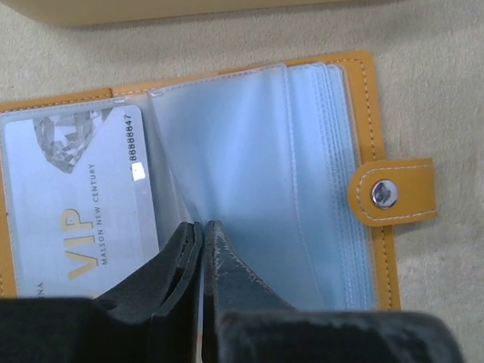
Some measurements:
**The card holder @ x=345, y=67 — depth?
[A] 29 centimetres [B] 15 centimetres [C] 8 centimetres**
B

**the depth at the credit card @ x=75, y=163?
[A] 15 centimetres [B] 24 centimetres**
A

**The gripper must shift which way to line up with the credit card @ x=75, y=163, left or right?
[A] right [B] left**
B

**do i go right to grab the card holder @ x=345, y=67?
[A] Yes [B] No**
A

